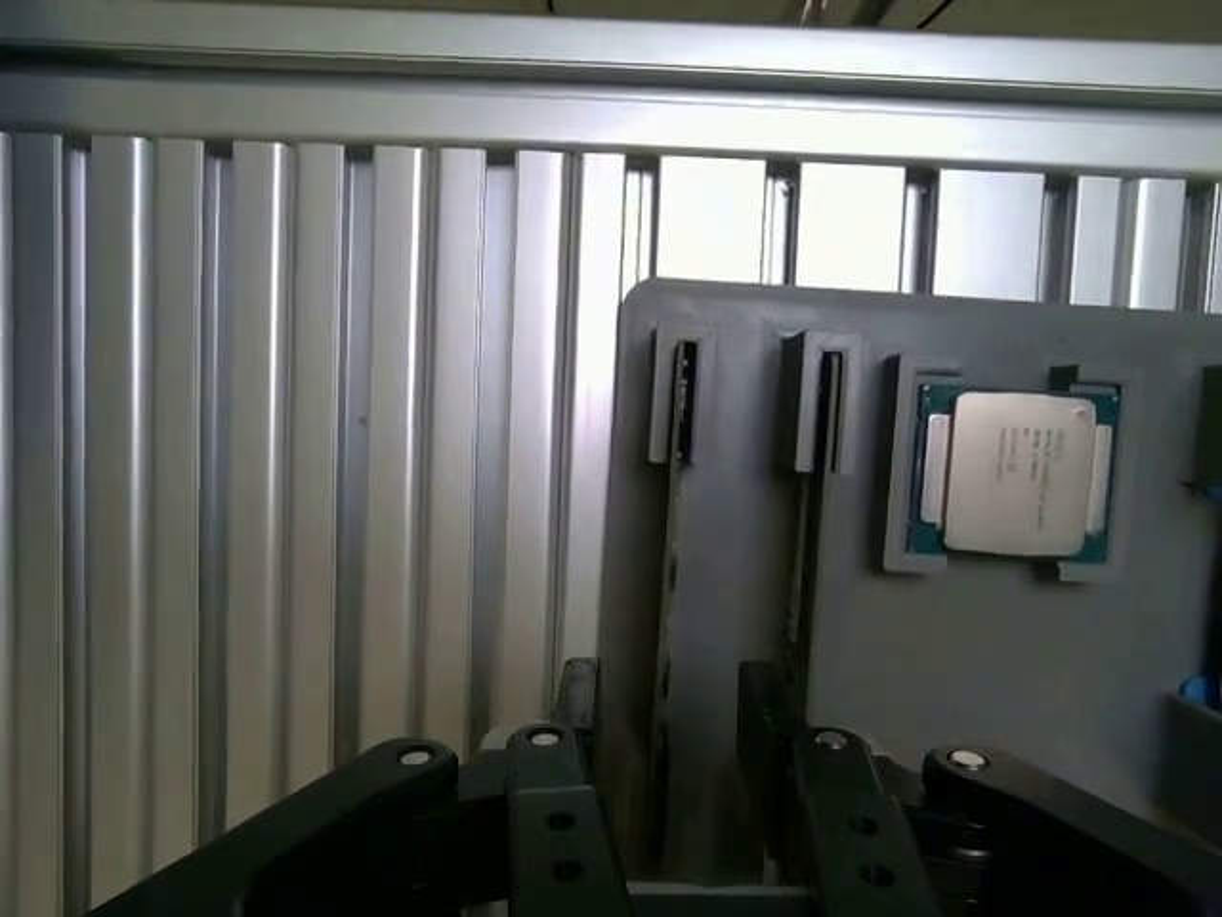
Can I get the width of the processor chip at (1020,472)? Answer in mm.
38 millimetres.
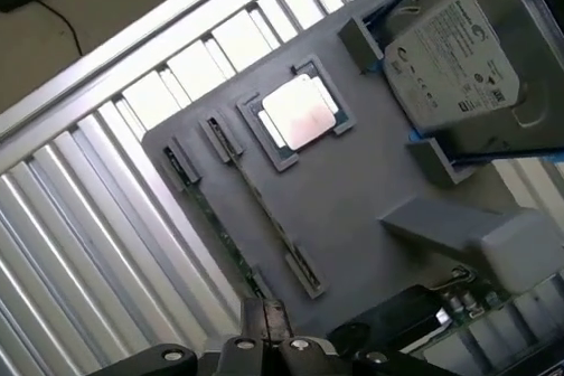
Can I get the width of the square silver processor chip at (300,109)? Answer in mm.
50 millimetres.
